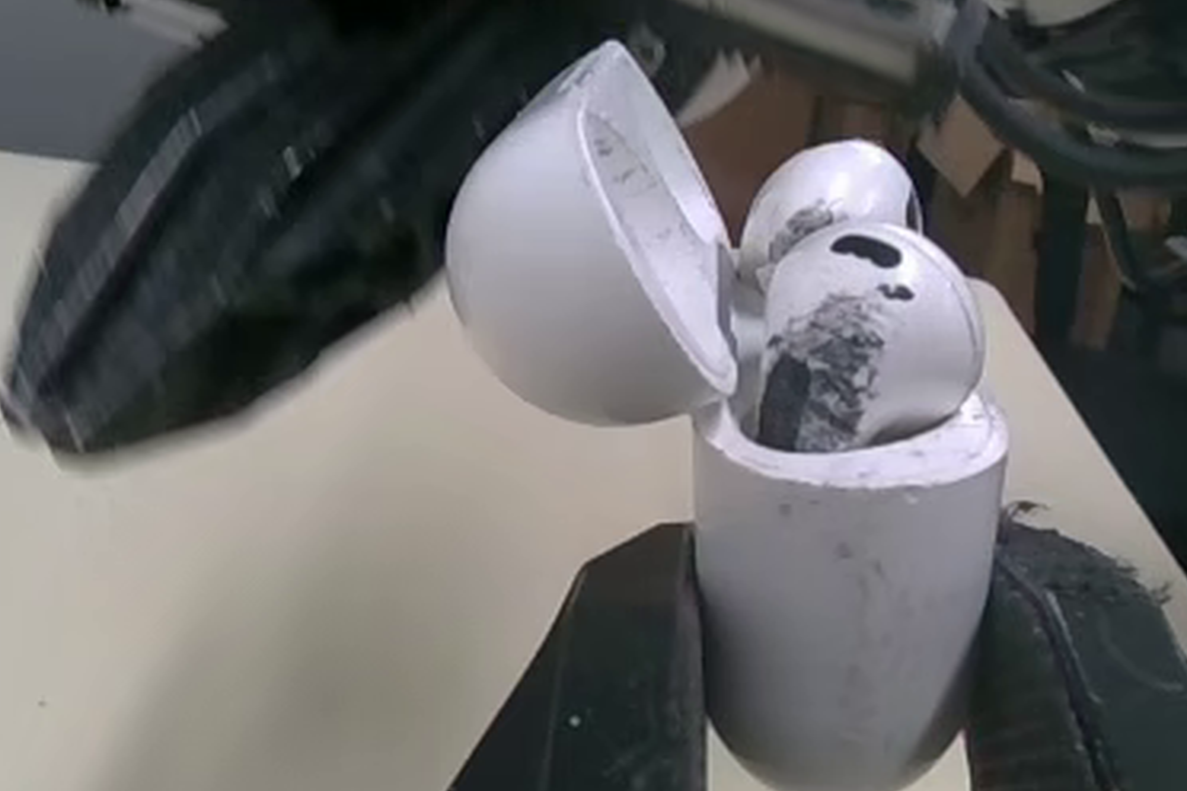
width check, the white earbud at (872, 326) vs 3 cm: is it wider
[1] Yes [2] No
2
